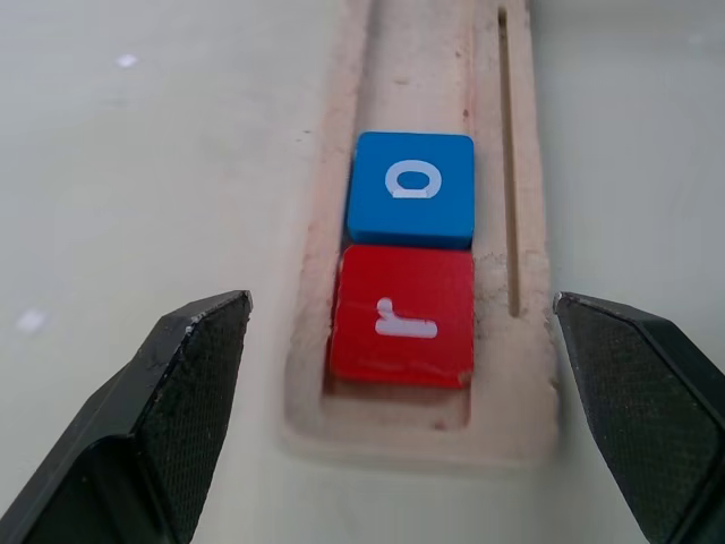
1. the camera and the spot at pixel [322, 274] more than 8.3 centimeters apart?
Yes
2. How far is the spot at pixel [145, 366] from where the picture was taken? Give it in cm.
6.6 centimeters
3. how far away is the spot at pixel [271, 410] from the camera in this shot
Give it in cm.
10.1 centimeters
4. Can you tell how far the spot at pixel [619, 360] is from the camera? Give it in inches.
3.0 inches
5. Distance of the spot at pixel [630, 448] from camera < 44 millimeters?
No
